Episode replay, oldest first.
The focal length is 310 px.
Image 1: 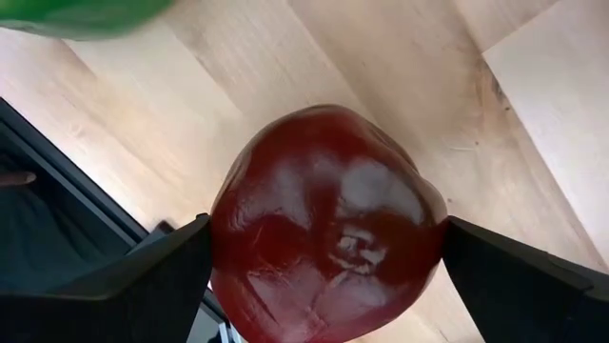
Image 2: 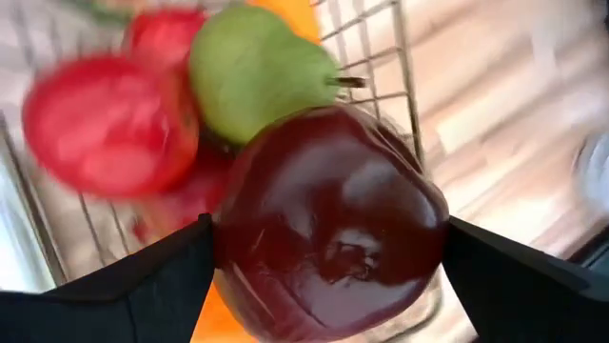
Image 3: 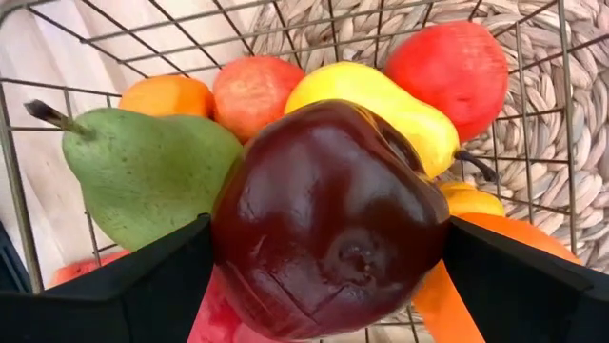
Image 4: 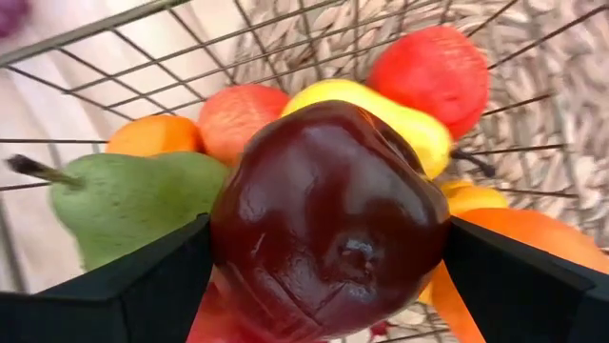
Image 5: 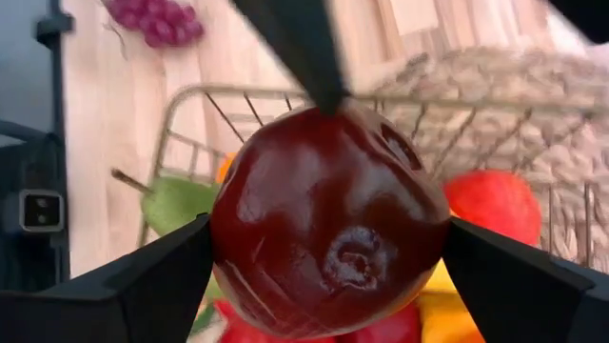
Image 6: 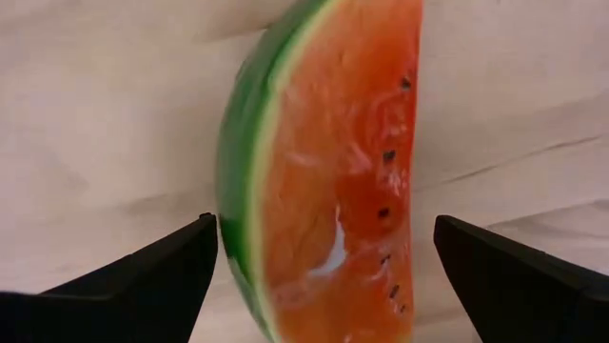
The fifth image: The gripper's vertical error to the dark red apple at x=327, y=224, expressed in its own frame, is 16 mm up.
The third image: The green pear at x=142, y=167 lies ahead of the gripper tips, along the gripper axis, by 12 mm.
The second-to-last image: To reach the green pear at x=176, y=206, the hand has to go left.
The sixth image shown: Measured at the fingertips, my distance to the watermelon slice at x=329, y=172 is 38 mm.
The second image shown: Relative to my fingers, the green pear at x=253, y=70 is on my left.
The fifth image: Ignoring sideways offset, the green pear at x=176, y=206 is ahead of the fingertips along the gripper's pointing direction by 53 mm.
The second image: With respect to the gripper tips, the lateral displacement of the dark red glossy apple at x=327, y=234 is 4 mm left.
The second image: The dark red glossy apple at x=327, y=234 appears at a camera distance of 80 mm.
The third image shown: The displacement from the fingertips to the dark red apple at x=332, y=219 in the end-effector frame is 3 mm left, 16 mm up and 25 mm back.
